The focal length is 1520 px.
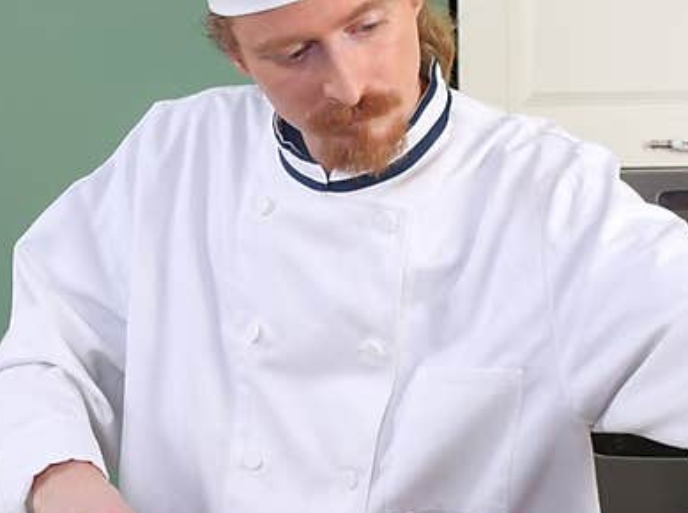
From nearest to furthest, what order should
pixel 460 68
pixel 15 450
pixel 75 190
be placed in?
1. pixel 15 450
2. pixel 75 190
3. pixel 460 68

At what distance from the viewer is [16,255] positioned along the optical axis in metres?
1.86

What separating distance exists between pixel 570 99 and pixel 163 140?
2.99 ft

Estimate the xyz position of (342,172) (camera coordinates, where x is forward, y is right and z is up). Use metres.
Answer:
(1.71, 0.00, 0.09)

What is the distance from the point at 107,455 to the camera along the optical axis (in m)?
1.86

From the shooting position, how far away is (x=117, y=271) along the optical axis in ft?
6.07

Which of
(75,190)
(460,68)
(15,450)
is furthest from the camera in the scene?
(460,68)

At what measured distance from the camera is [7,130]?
2602 millimetres

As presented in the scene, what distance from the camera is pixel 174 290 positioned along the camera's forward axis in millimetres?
1776

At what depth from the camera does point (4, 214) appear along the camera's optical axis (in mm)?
2595

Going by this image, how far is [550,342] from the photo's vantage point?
5.51 feet

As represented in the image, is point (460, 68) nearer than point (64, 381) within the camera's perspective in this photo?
No

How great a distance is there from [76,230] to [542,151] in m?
0.57

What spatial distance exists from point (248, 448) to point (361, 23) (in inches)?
18.9

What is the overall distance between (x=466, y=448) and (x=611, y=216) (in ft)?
0.98

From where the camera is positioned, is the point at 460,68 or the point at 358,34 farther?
the point at 460,68

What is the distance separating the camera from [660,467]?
2501 millimetres

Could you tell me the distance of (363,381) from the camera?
168cm

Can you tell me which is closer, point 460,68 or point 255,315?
point 255,315

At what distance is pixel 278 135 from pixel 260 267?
0.54ft

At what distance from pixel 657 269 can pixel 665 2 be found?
1075 millimetres

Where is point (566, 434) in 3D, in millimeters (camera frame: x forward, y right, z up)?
(1694, 249, -199)

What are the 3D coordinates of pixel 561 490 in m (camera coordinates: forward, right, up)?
(1.71, 0.25, -0.27)
